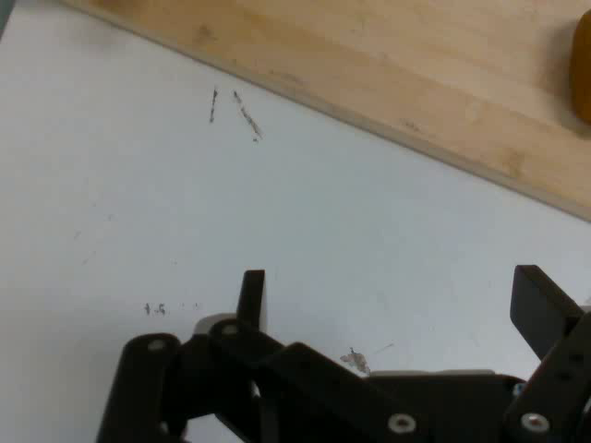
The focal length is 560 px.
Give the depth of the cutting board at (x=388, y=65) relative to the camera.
Close to 397 millimetres.
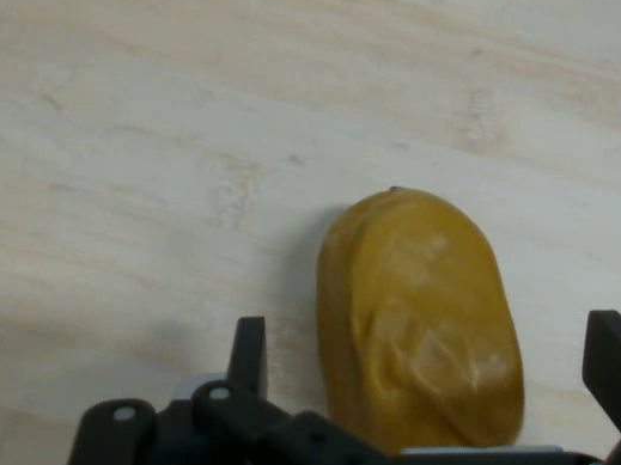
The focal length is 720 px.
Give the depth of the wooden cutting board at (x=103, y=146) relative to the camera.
Close to 230 millimetres.
